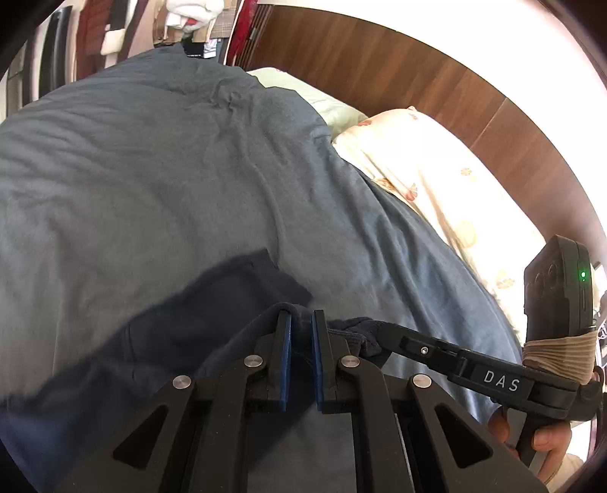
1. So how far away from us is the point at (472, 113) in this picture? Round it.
~47 cm
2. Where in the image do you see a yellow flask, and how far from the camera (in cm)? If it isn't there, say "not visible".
not visible
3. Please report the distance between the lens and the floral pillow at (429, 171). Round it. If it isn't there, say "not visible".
~40 cm
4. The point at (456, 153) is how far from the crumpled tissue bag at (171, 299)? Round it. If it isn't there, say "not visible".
not visible
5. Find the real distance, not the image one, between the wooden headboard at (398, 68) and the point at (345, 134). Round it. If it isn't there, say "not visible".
~44 cm
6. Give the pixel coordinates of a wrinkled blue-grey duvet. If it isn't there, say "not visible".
(159, 171)
